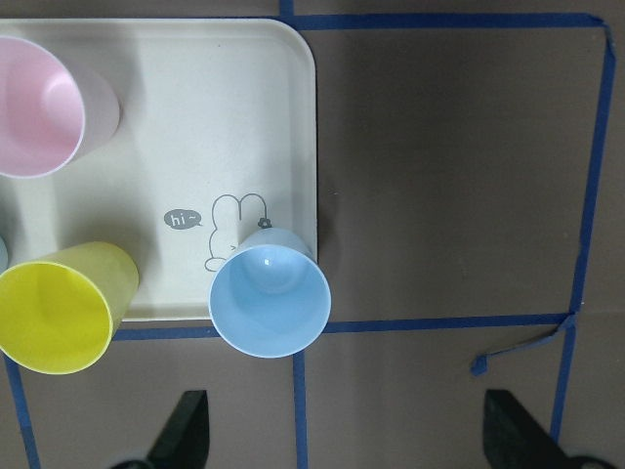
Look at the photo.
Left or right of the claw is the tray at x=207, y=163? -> I'm going with left.
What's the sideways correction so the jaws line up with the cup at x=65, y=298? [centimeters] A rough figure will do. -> Just about 20 cm left.
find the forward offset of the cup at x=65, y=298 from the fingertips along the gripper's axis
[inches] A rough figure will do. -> Something like 7 in.
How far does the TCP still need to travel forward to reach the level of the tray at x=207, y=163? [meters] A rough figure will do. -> Approximately 0.19 m.
